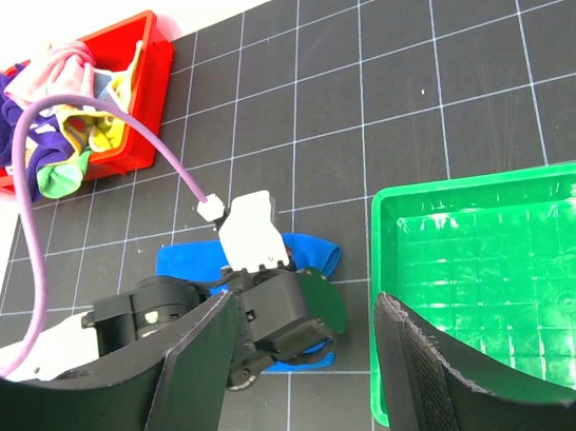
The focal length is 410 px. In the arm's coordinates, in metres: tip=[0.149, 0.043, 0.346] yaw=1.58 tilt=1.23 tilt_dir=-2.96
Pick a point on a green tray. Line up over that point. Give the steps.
Green tray: pixel (523, 262)
Where the gripper would land: (442, 358)
Offset right in the image ~ 0.092 m
Offset up in the image ~ 0.095 m
Image right, in the arm's axes = (cos(yaw), sin(yaw)) = (cos(1.58), sin(1.58)) = (-0.009, 1.000)
Image up, in the arm's axes = (-sin(yaw), cos(yaw)) = (-1.000, -0.009)
Move = offset right * image right + offset up * image up = 0.092 * (-0.009, 1.000) + 0.095 * (-1.000, -0.009) = (-0.096, 0.091) m
Goal = tip + move = (0.149, 0.043) + (-0.096, 0.091) = (0.053, 0.134) m
Length of the move = sqrt((-0.096)**2 + 0.091**2) = 0.132 m
Lined up to begin with (within 0.02 m)? 0.132 >= 0.02, so no
